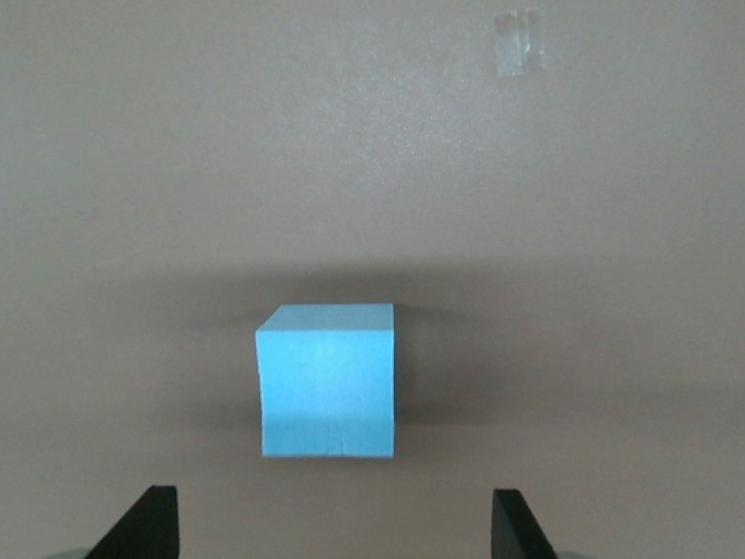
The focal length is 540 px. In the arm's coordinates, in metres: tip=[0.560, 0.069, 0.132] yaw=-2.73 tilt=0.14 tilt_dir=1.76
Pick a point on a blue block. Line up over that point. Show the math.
Blue block: at (325, 357)
Spot straight below the gripper: (352, 400)
Error right in the picture ≈ -0.012 m
Error up in the picture ≈ 0.020 m
Picture right, in the arm's axes = (cos(yaw), sin(yaw)) = (cos(-2.73), sin(-2.73)) = (-0.916, -0.400)
Picture up, in the arm's axes = (-sin(yaw), cos(yaw)) = (0.400, -0.916)
Move = error right × picture right + error up × picture up = -0.012 × (-0.916, -0.400) + 0.020 × (0.400, -0.916) = (0.019, -0.014) m
Goal = tip + move = (0.560, 0.069) + (0.019, -0.014) = (0.579, 0.055) m
Distance to move = √(0.019² + (-0.014)²) = 0.024 m
Lined up before moving (within 0.02 m)? 0.024 ≥ 0.02, so no
